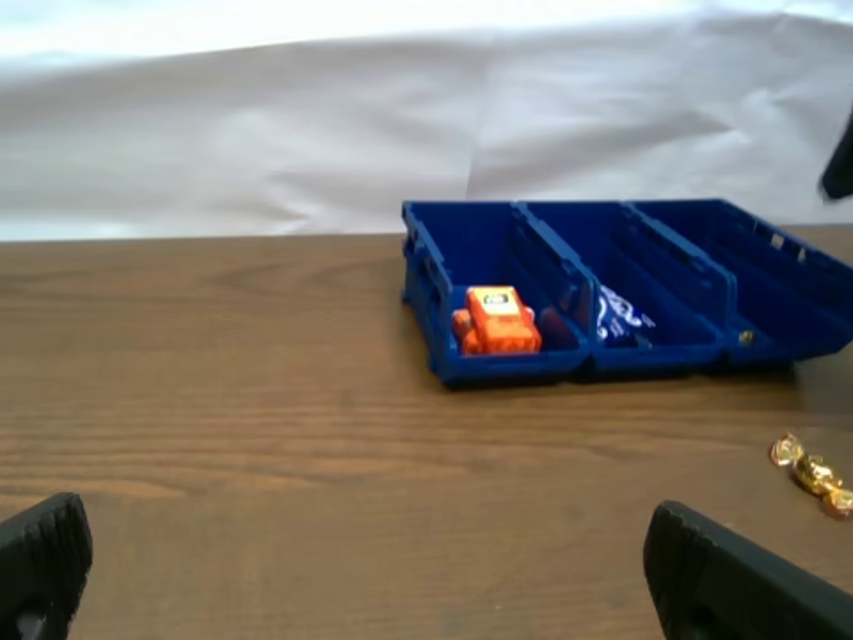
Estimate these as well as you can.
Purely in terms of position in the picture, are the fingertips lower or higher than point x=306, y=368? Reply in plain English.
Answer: The fingertips are lower in the picture.
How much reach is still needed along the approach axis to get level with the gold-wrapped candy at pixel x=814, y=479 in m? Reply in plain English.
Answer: 0.196 m ahead.
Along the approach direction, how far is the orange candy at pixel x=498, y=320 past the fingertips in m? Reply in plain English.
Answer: Around 0.285 m to go.
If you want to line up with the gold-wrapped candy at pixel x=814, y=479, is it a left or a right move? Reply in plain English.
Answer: That's right.
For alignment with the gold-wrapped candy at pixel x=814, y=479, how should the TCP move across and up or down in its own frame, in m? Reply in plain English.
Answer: It's 0.249 m right and 0.151 m down.
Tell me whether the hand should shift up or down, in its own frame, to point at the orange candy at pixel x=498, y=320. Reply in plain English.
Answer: The gripper should go down.
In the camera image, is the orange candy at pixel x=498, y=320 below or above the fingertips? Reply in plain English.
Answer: In the camera image, the orange candy at pixel x=498, y=320 is above the fingertips.
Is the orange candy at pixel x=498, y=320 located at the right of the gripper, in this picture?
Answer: yes
